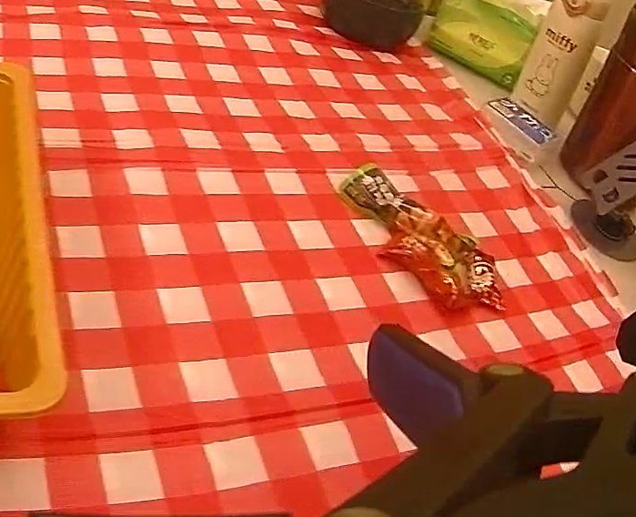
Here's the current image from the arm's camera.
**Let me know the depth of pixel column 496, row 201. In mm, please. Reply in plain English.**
Looks like 610mm.

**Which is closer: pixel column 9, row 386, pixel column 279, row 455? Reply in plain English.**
Pixel column 9, row 386 is the nearer one.

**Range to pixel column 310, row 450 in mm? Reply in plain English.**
That's 366mm.

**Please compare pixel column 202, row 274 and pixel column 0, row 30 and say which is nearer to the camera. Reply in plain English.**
Pixel column 202, row 274 is closer.

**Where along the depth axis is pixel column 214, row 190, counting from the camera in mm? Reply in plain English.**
Estimated at 496mm.

